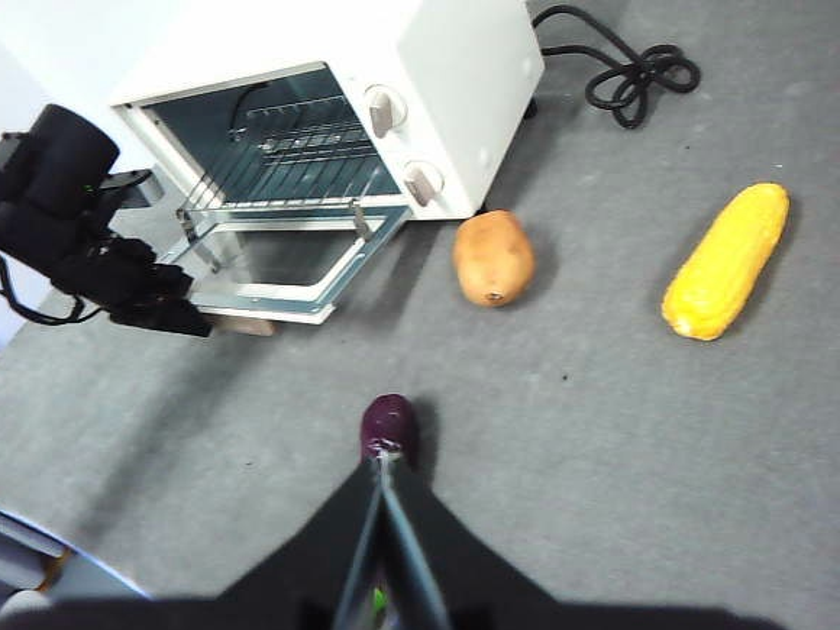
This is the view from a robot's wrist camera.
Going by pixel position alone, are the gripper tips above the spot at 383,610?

Yes.

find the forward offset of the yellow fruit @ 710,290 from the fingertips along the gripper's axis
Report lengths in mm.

The forward offset of the yellow fruit @ 710,290 from the gripper's fingertips along the gripper's axis is 289 millimeters.

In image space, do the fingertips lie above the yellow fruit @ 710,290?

No.

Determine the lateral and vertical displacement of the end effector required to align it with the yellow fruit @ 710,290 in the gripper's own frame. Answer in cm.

The in-plane displacement from the gripper axis to the yellow fruit @ 710,290 amounts to 20.7 centimeters right and 4.7 centimeters down.

